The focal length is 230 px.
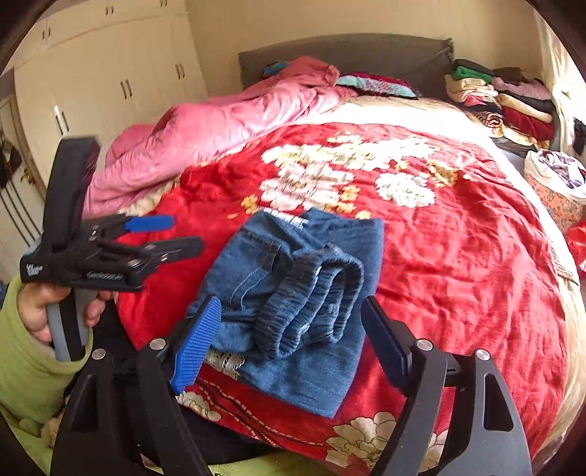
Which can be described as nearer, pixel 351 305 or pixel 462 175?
pixel 351 305

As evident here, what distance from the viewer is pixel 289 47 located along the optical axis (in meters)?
1.599

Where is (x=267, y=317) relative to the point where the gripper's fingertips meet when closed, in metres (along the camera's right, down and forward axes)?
(-0.021, 0.029, 0.053)

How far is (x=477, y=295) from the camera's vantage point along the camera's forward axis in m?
0.188

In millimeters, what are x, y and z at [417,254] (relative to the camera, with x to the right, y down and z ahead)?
(155, 17, 245)

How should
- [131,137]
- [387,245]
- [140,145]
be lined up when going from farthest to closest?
[131,137]
[140,145]
[387,245]

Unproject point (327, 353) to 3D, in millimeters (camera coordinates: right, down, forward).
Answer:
(34, 104, 185)

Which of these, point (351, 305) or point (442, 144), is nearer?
point (351, 305)

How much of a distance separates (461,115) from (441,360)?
141.6cm

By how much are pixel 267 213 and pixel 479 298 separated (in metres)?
0.284

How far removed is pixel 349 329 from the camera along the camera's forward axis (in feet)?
0.640

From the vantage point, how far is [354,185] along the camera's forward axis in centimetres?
37.5

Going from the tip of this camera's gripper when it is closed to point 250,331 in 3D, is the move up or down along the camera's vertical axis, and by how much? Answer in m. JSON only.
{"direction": "down", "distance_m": 0.046}

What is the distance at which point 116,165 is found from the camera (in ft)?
1.626

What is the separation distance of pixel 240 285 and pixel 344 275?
0.104 metres

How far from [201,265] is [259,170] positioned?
0.250 metres

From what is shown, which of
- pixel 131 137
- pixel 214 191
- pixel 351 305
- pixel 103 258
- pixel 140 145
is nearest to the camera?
pixel 103 258

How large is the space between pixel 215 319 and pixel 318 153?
0.478 meters

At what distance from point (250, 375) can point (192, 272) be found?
0.172 meters

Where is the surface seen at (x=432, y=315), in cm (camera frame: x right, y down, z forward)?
(14.7, 7.8, 19.0)

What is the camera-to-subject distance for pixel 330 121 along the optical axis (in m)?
0.803

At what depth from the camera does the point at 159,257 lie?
5.27 inches

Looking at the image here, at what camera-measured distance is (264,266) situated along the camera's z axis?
0.783ft

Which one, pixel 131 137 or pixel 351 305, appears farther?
pixel 131 137

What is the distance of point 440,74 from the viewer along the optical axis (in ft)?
3.912

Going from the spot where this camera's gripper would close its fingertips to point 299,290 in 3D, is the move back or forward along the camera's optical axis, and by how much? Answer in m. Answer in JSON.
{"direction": "forward", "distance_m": 0.062}

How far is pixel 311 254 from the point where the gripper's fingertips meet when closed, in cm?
7.8
